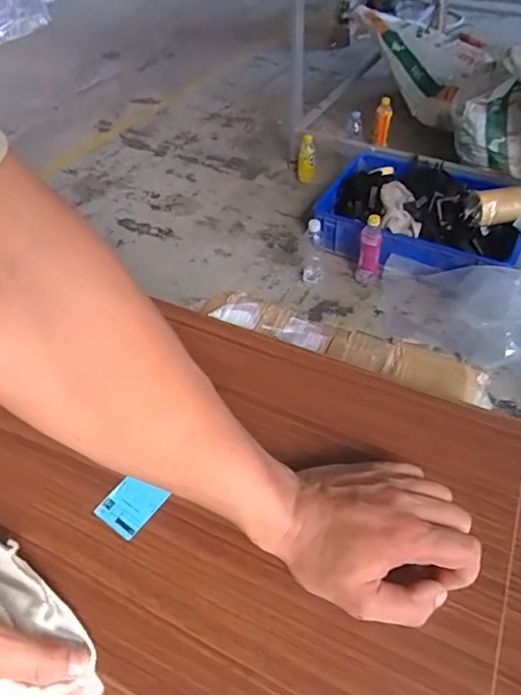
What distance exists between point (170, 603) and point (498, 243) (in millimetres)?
1377

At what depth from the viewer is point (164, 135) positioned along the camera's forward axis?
209.9 centimetres

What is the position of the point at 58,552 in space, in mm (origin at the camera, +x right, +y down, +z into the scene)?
(-149, 152, 380)

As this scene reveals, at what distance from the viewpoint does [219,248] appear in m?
1.620

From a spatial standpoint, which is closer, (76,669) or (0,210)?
(0,210)

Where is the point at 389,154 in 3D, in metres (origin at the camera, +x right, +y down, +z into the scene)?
(0.440, -0.661, 1.697)

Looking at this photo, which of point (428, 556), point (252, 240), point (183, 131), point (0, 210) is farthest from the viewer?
point (183, 131)

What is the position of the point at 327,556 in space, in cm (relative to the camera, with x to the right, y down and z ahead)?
(4.5, 13.7, 33.3)

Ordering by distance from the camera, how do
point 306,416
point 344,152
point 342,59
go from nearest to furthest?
1. point 306,416
2. point 344,152
3. point 342,59

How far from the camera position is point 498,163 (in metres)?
1.603

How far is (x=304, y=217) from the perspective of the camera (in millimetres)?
1675

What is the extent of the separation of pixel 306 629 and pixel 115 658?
12.6 cm

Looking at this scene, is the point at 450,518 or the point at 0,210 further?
the point at 450,518

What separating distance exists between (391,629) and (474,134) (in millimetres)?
1634

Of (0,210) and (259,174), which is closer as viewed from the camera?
(0,210)

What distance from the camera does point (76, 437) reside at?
0.801ft

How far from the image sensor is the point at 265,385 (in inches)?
18.91

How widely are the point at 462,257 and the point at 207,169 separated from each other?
1.015 meters

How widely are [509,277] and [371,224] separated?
38.2 centimetres

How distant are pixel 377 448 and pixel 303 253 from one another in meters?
1.192

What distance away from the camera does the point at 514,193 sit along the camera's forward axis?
141.5 cm

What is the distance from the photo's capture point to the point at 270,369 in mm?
490

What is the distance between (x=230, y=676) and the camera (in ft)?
1.066
